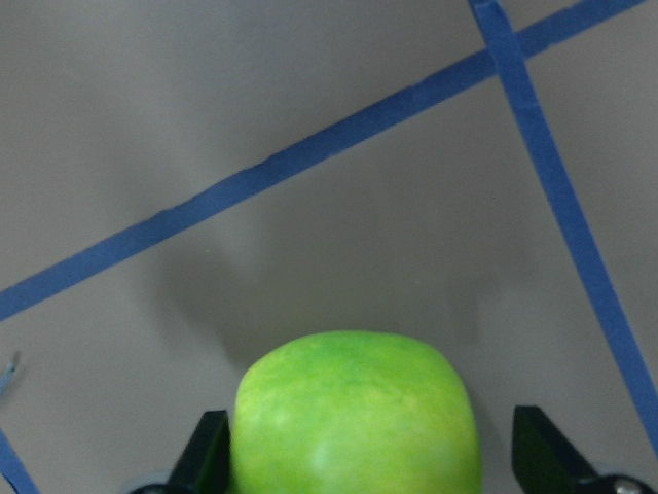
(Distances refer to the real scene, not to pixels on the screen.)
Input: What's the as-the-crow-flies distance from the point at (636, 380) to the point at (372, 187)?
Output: It comes to 12.9 centimetres.
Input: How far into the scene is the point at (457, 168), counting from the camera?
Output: It's 17.4 centimetres away.
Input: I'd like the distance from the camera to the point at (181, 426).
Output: Maybe 18.8 centimetres.
